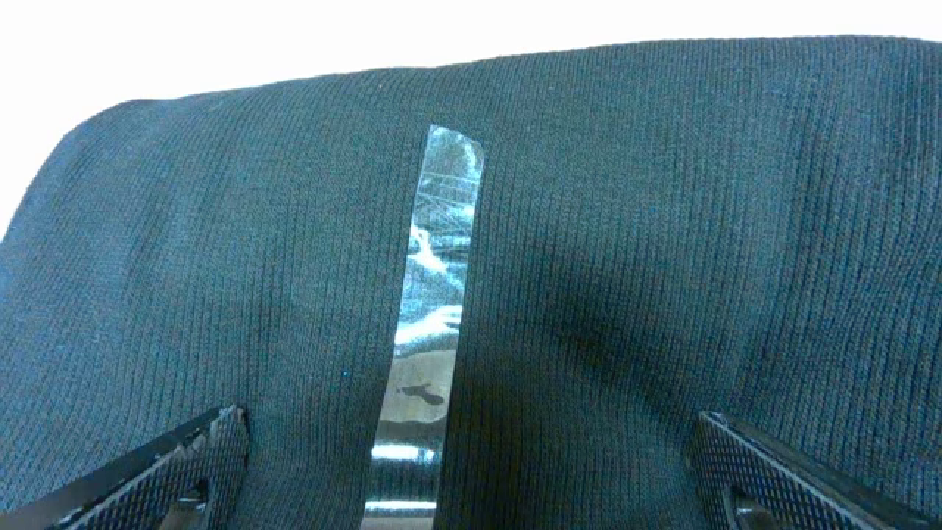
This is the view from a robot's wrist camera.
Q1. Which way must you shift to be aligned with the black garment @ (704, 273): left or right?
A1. right

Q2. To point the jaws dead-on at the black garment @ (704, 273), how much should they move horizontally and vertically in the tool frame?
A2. right by 51 mm; up by 27 mm

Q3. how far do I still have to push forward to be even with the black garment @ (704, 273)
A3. 21 mm

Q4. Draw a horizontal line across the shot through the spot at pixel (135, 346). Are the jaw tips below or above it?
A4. below

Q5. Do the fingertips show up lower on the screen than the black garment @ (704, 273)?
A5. yes

